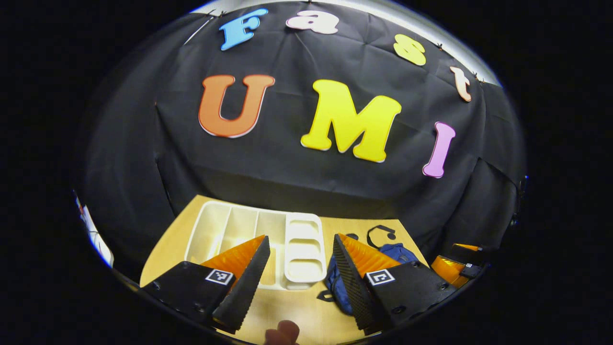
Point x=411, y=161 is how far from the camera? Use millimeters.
543 millimeters
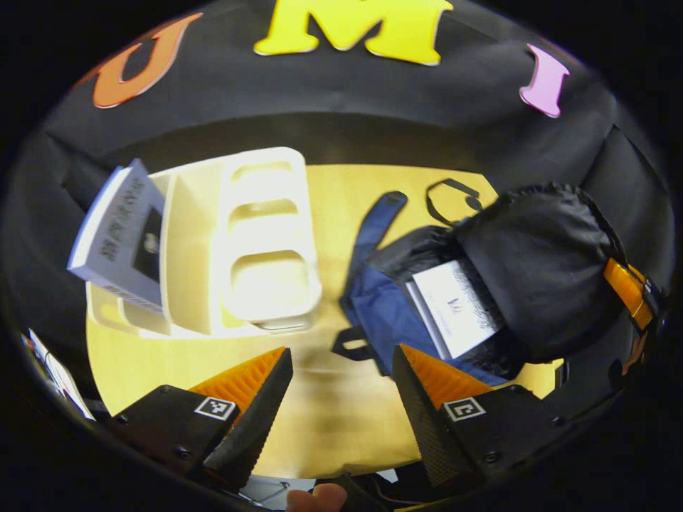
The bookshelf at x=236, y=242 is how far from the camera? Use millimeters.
233 millimeters
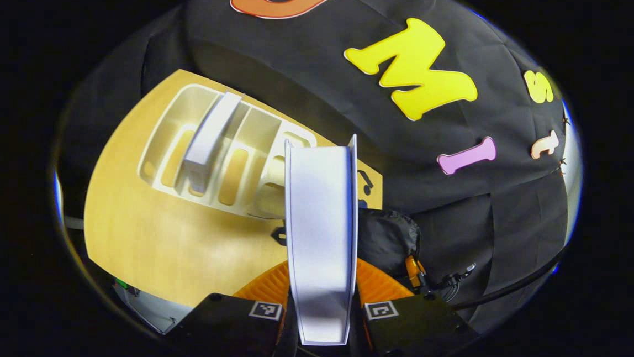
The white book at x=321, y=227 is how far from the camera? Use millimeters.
95 millimeters
